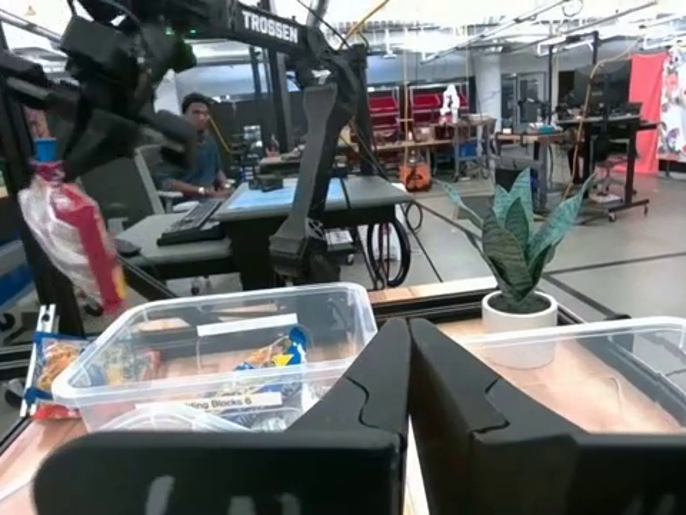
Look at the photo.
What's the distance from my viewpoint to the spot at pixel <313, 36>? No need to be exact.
64 centimeters
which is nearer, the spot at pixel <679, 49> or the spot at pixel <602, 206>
The spot at pixel <602, 206>
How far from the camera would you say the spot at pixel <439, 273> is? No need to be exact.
314 centimeters
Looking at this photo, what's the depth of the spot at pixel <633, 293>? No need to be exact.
267 centimeters
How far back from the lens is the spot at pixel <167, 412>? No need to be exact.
31 centimeters
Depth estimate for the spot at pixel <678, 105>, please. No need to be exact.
532 centimeters
